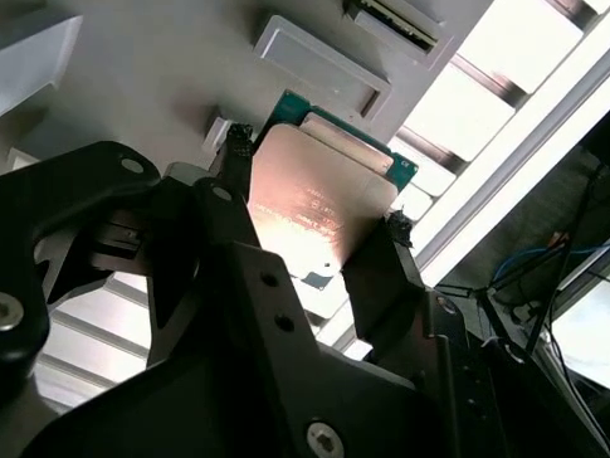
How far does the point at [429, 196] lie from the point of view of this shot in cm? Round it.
26 centimeters
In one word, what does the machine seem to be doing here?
Gripping
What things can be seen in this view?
Black gripper, processor chip, grey fixtures, white slatted panels, cables
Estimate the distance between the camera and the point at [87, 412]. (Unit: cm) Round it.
6 centimeters
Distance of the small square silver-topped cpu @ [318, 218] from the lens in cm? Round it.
15 centimeters
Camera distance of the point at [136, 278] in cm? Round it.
28 centimeters
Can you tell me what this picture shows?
A black robotic gripper holds a computer processor with a metal top above a grey surface and bright slatted panels.
